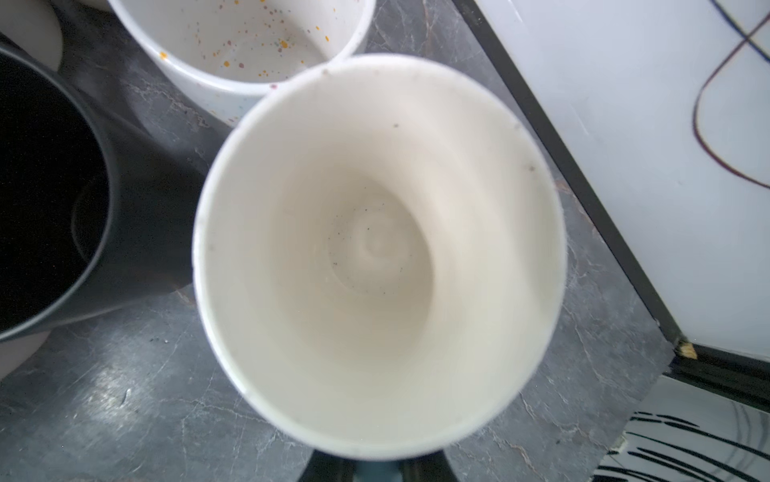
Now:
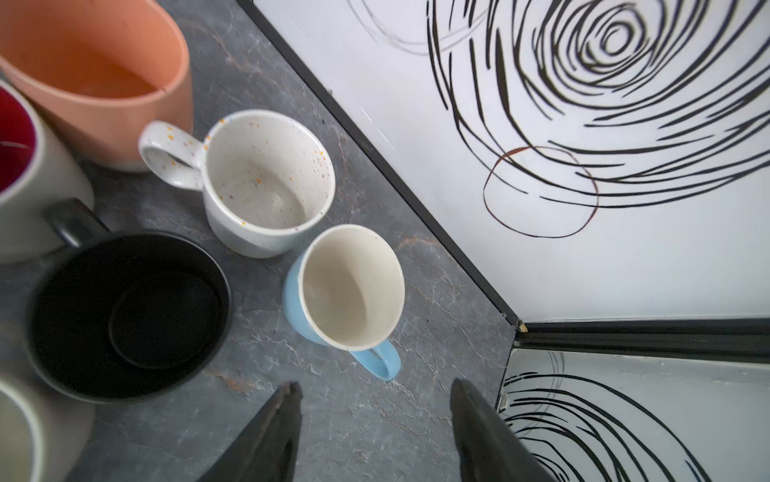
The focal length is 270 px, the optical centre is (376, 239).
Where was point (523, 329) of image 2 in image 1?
[689, 353]
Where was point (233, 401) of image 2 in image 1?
hidden
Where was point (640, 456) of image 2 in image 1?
out of view
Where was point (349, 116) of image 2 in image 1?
out of view
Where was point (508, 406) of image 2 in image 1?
[624, 452]
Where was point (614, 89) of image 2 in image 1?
out of view
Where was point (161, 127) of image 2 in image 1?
out of view
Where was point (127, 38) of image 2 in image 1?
out of view
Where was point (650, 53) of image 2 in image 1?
out of view
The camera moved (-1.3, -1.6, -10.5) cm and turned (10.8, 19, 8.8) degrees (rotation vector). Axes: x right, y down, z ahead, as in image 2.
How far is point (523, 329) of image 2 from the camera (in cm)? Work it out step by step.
In image 1: (689, 353)
Lens distortion: small, but non-square pixels can throw off triangulation
Depth ≈ 44.8 cm
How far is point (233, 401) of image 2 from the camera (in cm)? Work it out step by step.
In image 1: hidden, so can't triangulate
Depth ≈ 22.1 cm
